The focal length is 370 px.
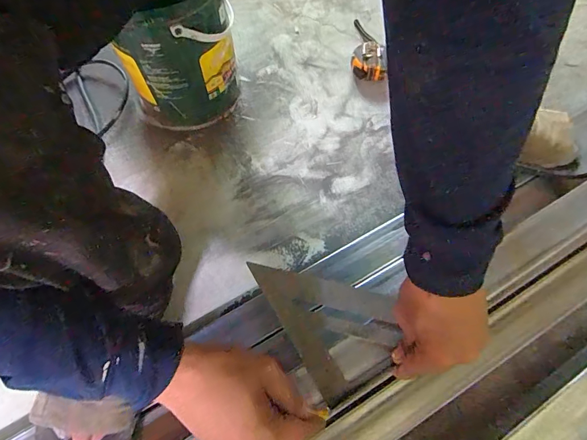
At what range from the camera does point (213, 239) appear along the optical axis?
527 millimetres

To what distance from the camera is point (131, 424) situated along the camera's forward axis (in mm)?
391

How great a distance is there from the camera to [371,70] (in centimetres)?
62.1

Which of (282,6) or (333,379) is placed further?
(282,6)

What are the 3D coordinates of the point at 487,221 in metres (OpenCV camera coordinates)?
(0.162, 0.002, 0.310)

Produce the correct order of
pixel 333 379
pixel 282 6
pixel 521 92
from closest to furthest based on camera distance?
pixel 521 92 < pixel 333 379 < pixel 282 6

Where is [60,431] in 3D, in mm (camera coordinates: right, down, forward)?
(-239, 217, 381)

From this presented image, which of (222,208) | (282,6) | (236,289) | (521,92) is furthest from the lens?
(282,6)

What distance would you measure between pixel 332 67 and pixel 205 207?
338 mm

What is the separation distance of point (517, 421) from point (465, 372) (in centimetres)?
6.7

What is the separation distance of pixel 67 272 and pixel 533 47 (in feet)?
1.184

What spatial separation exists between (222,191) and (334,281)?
0.756 feet

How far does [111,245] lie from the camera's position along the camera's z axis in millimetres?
319

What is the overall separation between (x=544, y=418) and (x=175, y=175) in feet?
1.814

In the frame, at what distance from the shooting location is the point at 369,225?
0.532 metres

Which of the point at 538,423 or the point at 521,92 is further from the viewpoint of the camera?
the point at 538,423

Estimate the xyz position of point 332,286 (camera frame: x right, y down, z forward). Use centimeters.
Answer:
(4.5, 7.7, 43.3)

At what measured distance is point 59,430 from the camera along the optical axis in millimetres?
376

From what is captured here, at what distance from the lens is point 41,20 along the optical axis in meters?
0.323

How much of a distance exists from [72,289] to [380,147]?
469 mm

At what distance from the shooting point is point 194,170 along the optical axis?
1.887 ft

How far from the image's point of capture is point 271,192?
1.829ft

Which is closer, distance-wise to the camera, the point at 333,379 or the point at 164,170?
the point at 333,379
